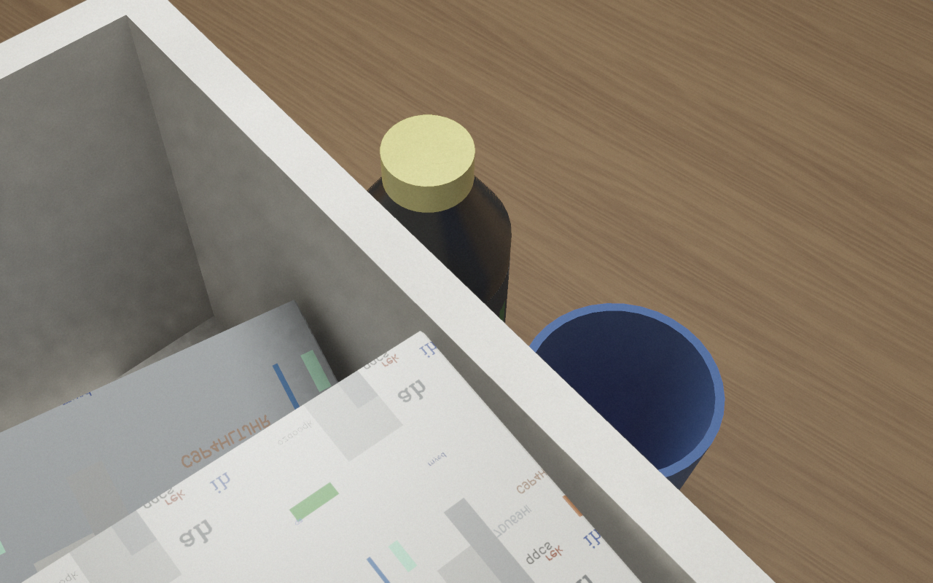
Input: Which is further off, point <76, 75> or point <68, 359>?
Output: point <68, 359>
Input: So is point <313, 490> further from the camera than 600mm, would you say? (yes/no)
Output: no
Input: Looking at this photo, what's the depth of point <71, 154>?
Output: 383mm
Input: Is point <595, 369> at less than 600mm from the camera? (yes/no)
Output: yes
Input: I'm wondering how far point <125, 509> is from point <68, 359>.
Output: 140mm
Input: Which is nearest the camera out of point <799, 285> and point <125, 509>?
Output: point <125, 509>
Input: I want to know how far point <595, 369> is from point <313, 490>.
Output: 174mm
